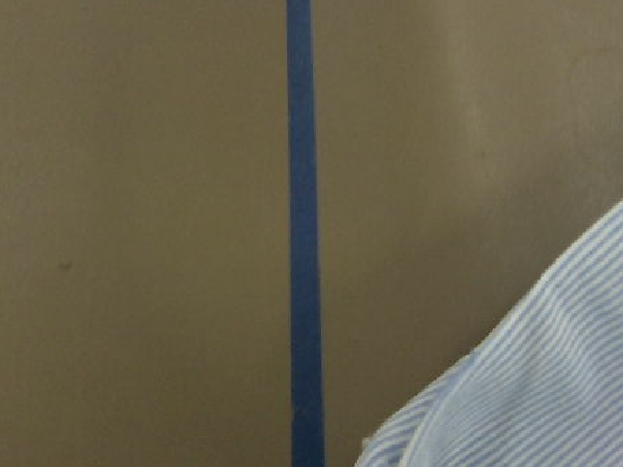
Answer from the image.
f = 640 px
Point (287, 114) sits 24.5 centimetres from the camera.
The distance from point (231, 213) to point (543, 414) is 12.4 centimetres.
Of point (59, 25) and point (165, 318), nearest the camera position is point (165, 318).
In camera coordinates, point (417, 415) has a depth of 19.8 centimetres.
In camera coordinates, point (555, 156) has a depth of 23.2 centimetres.
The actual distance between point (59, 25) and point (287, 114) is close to 11.2 centimetres.
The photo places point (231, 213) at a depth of 23.1 centimetres.
